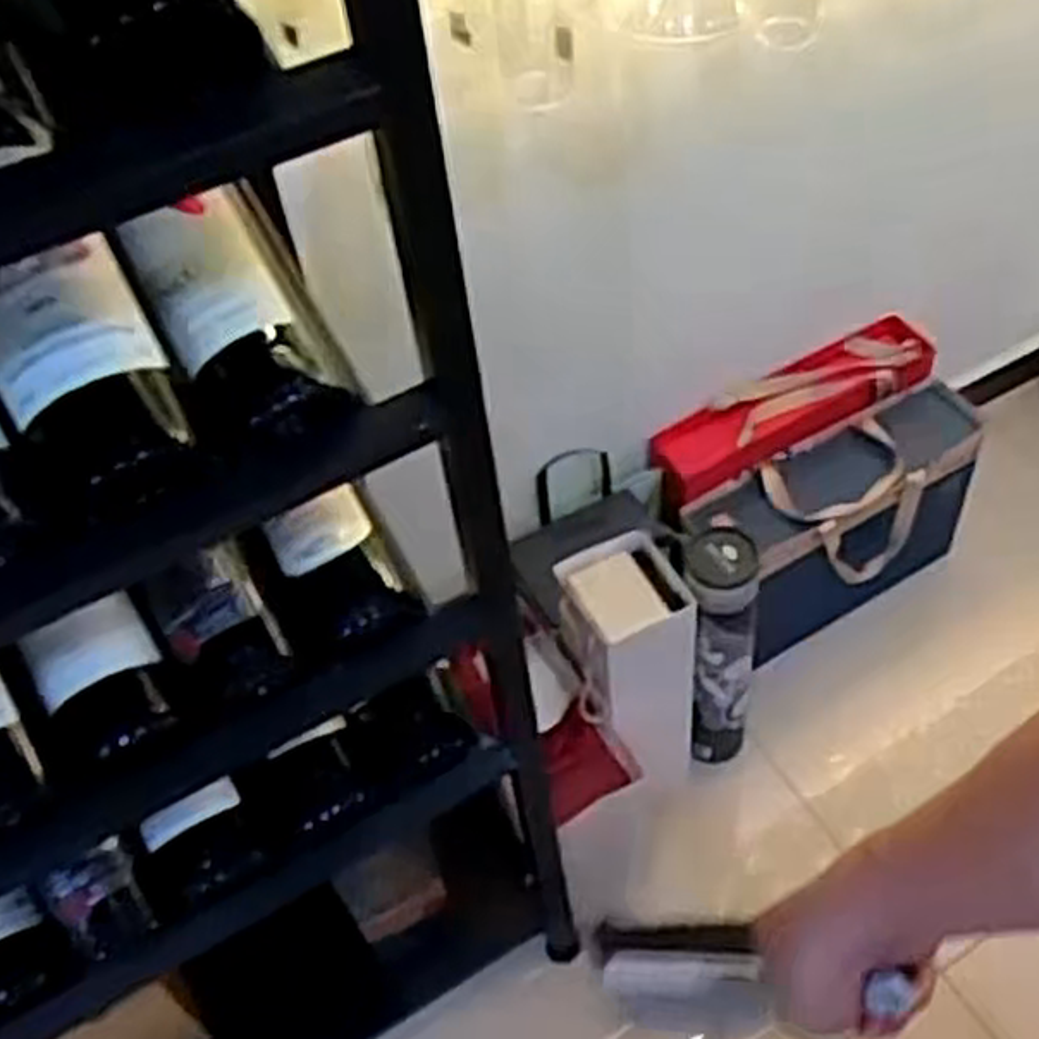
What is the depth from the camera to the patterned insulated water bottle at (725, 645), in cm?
135.4
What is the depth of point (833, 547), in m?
1.462
